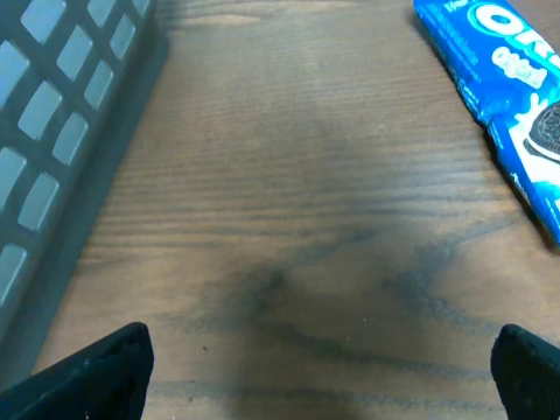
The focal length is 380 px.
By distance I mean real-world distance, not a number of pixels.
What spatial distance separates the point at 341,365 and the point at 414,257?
66 millimetres

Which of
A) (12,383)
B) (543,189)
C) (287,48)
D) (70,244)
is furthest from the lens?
(287,48)

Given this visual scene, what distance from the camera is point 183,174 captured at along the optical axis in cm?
24.2

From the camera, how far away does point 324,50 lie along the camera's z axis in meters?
0.261

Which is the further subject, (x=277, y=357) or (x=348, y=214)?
(x=348, y=214)

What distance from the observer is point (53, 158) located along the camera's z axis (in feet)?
0.622

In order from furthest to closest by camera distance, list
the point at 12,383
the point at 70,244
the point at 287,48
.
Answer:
the point at 287,48
the point at 70,244
the point at 12,383

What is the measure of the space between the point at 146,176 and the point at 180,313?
0.300 feet

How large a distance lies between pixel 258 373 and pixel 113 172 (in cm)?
15.6

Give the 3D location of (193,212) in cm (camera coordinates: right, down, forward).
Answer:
(-5.0, 0.2, 23.0)

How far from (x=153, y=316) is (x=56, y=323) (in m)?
0.056

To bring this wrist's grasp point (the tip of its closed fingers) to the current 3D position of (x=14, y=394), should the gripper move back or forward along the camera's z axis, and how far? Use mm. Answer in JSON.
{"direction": "back", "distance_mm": 29}

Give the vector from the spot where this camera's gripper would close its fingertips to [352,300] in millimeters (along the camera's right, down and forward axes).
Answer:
(28, 12, 95)

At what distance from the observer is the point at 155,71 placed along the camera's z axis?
28.5 centimetres

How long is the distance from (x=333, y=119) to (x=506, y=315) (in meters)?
0.147

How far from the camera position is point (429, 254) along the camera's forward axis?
0.623ft

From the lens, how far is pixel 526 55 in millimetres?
188

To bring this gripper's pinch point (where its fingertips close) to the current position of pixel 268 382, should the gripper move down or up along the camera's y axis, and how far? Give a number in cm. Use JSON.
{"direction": "down", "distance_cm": 4.9}

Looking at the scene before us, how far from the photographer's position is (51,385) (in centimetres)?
6.8

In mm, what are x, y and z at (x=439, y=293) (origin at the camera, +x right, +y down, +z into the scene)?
(79, 42, 181)

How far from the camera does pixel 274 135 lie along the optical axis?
0.788ft

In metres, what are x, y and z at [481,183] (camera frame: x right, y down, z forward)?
(0.111, -0.015, 0.199)

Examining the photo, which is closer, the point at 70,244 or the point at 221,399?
the point at 221,399

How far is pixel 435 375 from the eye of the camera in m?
0.167

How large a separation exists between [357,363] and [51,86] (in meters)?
0.191

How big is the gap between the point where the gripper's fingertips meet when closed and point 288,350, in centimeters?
9.8
